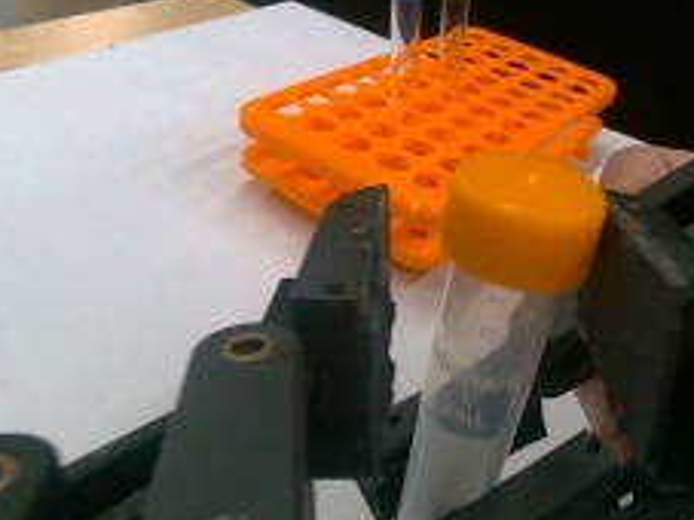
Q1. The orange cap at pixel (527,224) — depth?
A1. The orange cap at pixel (527,224) has a depth from the camera of 3.2 inches.

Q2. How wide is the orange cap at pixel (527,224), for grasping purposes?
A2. The physical width of the orange cap at pixel (527,224) comes out to 0.8 inches.

